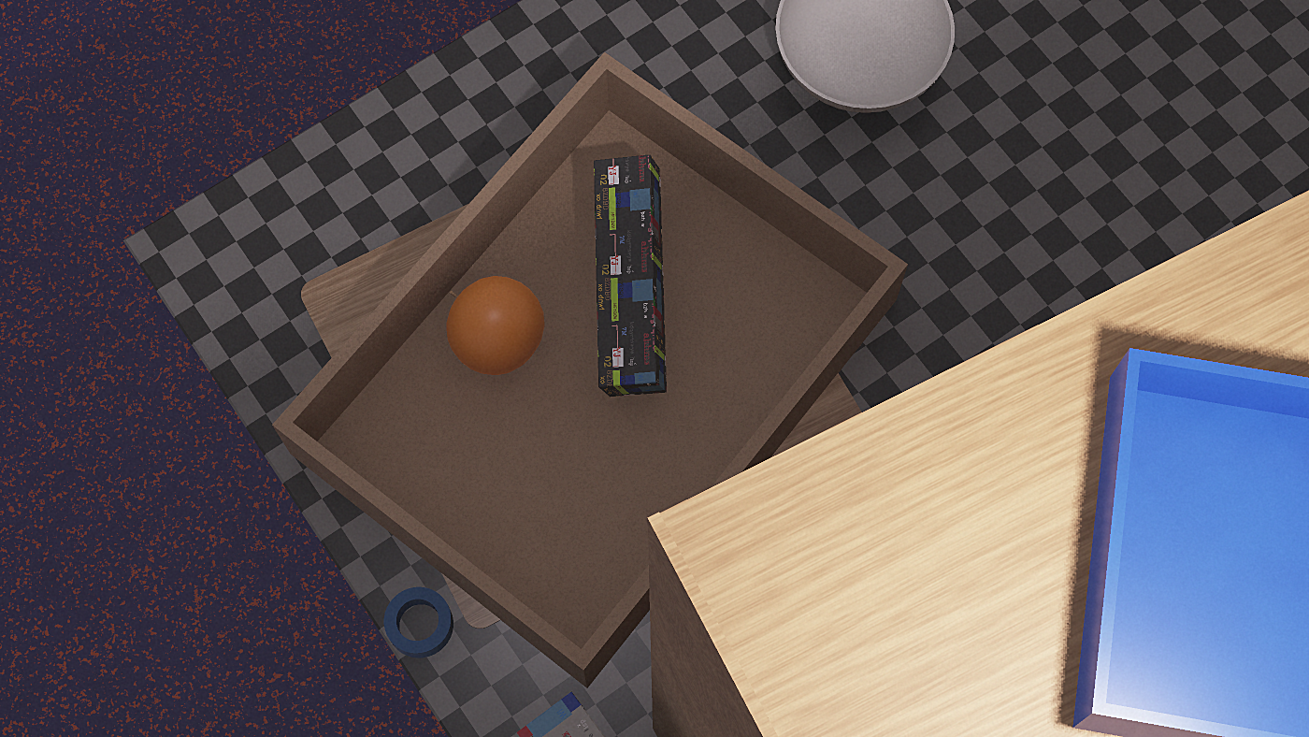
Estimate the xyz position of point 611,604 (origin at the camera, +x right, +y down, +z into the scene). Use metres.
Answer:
(-0.033, 0.180, 1.452)

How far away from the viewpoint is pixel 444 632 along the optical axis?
1.429 m

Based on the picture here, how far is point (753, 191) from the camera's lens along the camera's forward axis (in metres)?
1.525

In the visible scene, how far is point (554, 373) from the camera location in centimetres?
151.5

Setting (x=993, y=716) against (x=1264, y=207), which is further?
(x=1264, y=207)

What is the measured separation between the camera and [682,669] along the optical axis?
1014 mm

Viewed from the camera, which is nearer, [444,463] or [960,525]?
[960,525]

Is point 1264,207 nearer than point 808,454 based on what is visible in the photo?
No

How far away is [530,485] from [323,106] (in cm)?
108.8

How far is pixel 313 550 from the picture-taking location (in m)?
2.235

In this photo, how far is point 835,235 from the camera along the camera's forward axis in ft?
4.876

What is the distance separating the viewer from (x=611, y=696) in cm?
143.2

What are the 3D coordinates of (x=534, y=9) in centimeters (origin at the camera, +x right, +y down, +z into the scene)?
(-10.3, -30.7, 162.8)

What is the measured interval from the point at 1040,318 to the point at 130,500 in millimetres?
1197

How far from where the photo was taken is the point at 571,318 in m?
1.530

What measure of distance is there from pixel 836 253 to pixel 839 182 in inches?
3.37

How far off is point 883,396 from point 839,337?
0.289 ft
